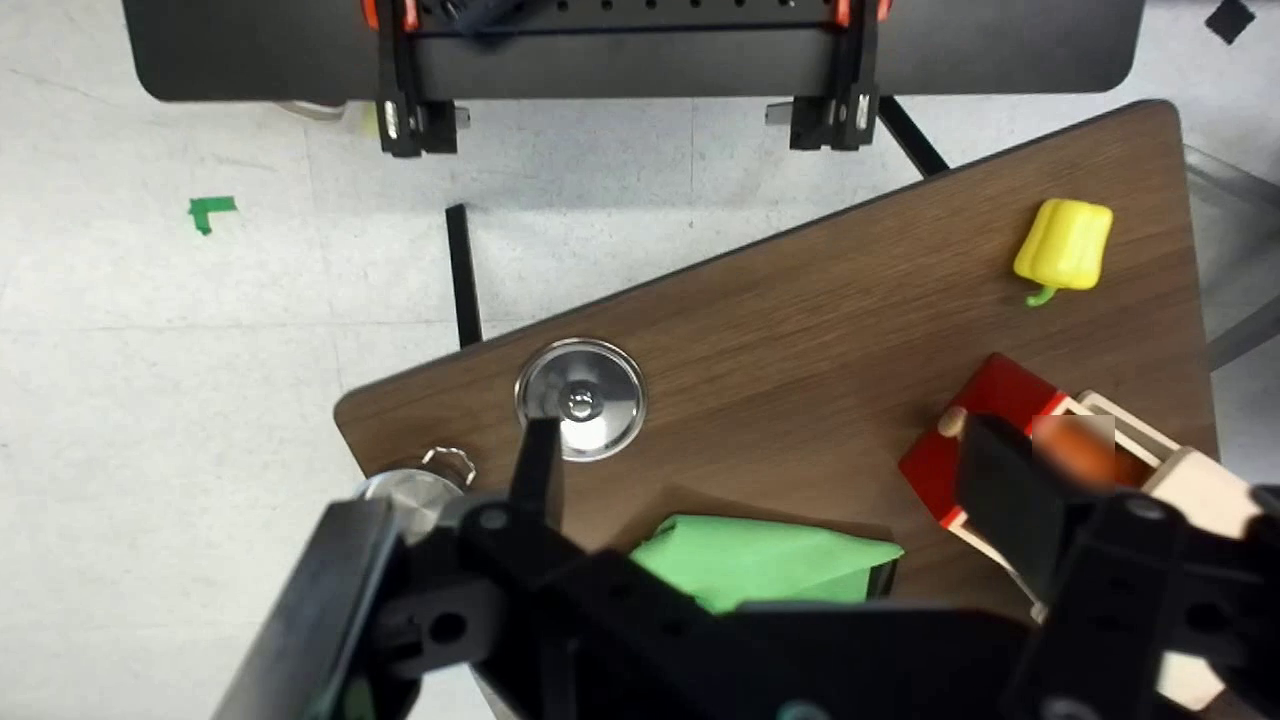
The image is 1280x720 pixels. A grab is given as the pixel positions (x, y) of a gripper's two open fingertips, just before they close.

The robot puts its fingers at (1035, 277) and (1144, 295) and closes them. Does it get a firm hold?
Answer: No

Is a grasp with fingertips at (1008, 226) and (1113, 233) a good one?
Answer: Yes

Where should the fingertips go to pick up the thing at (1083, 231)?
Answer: [[997, 247], [1110, 238]]

